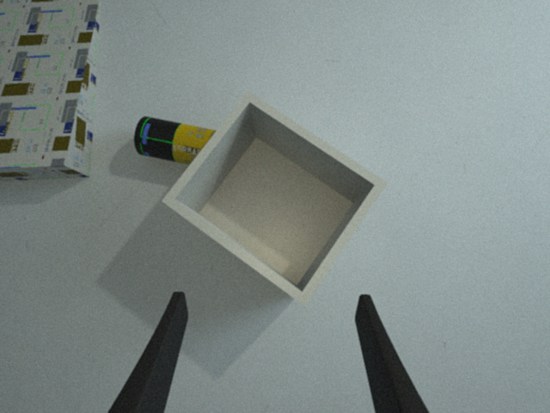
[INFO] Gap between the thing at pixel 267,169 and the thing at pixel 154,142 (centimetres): 0.8 cm
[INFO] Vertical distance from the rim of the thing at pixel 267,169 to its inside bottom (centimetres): 6.3 cm
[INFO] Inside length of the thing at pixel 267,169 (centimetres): 10.2 cm
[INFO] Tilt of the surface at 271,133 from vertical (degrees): 0°
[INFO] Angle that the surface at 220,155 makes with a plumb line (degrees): 0°
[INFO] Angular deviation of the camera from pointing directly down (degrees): 10°
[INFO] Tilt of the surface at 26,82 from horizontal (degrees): 11°
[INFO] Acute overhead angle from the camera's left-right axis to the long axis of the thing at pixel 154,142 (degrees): 12°
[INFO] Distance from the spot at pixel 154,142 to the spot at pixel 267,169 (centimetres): 9.5 cm
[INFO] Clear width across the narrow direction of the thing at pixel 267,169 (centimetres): 8.3 cm
